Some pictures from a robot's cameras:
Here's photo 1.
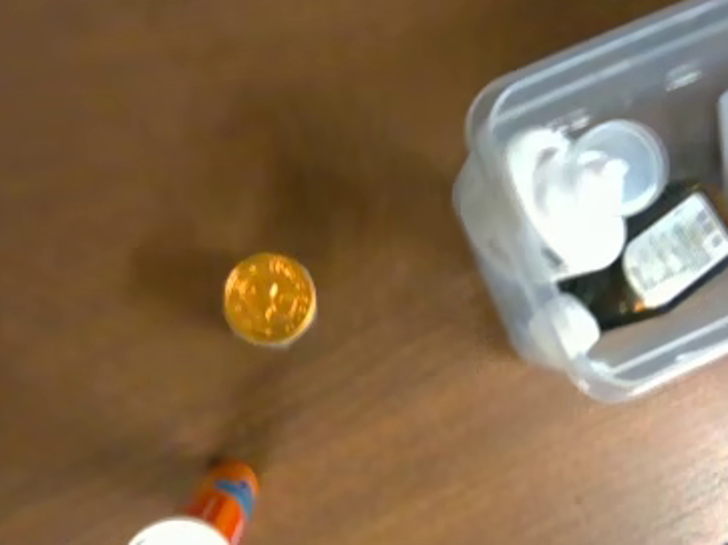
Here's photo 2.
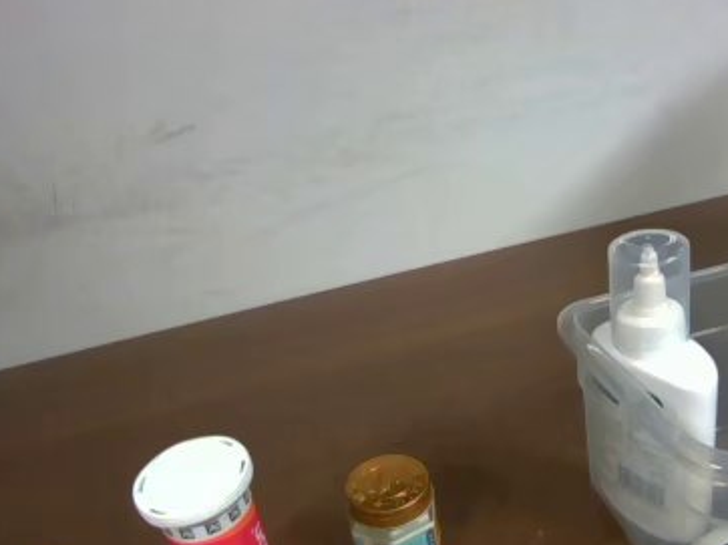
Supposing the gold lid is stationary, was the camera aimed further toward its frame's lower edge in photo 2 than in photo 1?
no
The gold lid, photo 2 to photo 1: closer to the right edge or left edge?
left edge
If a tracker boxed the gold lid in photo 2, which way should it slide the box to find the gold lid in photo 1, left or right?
left
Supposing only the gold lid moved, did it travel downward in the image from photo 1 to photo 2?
yes
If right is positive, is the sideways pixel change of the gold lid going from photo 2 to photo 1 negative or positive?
negative
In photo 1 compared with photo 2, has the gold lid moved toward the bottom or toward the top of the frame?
toward the top
